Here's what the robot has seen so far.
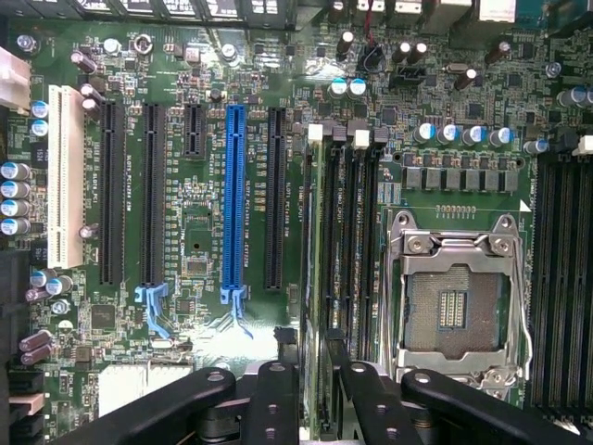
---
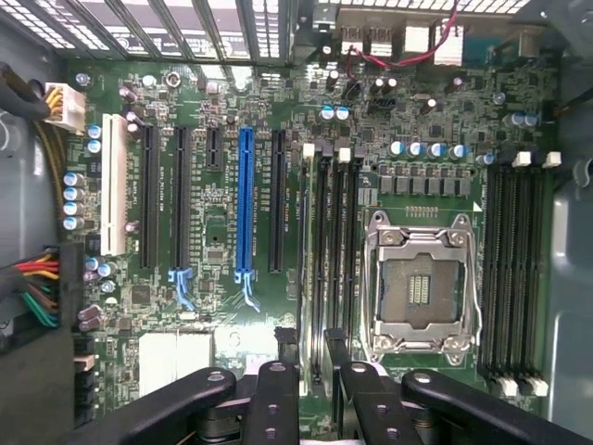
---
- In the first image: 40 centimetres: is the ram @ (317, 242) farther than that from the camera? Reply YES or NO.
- NO
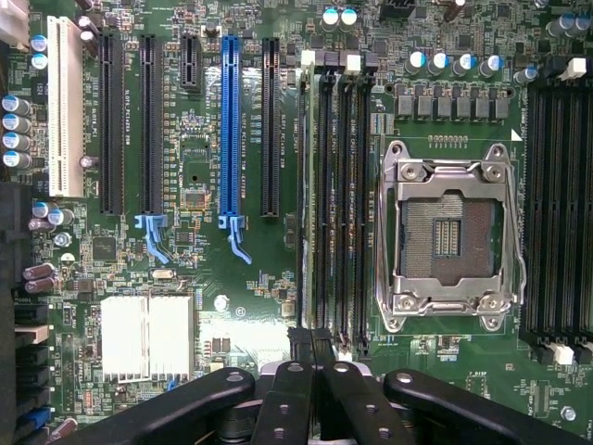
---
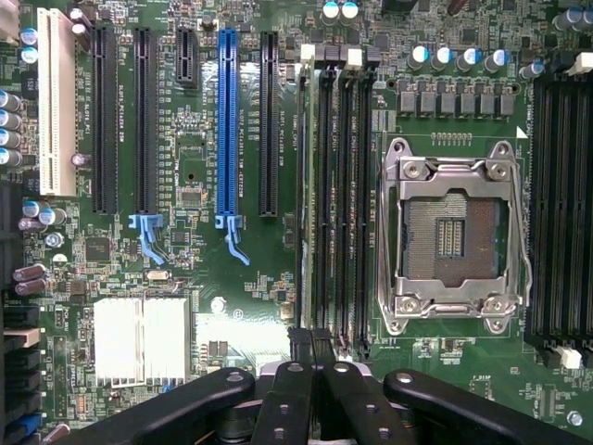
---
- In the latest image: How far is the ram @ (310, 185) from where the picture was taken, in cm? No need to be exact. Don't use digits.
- nineteen centimetres
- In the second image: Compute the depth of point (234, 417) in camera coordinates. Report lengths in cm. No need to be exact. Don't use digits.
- nine centimetres
